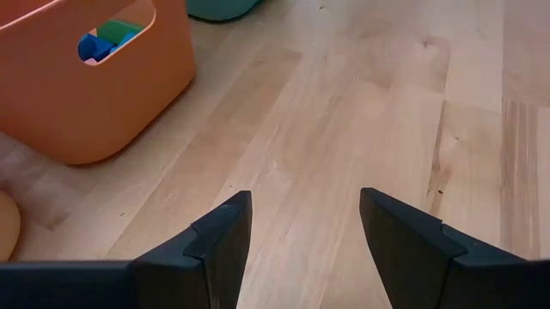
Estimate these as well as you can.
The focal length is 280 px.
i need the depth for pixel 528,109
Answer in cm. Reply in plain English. About 23.9 cm from the camera.
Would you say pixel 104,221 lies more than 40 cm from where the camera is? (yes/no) No.
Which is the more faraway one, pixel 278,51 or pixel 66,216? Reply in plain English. Pixel 278,51 is more distant.
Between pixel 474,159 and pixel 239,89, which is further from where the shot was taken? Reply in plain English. It would be pixel 239,89.
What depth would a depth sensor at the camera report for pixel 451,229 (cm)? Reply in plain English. Estimated at 7.1 cm.
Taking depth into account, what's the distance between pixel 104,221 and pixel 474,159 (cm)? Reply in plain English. Just about 28.0 cm.
